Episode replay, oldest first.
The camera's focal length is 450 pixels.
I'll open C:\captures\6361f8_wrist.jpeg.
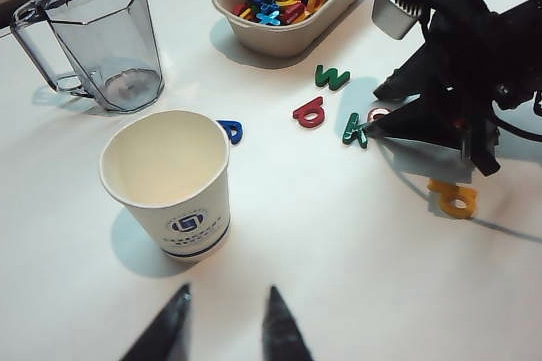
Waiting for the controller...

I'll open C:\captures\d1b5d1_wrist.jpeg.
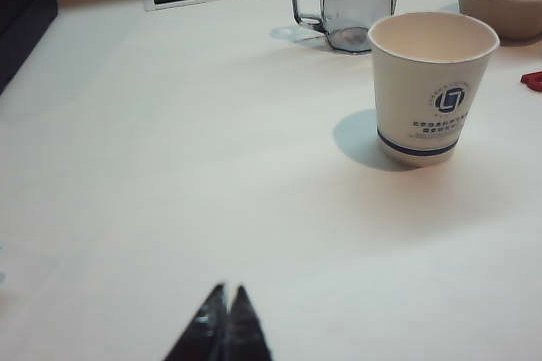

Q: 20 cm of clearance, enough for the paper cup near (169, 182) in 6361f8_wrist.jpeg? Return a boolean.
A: True
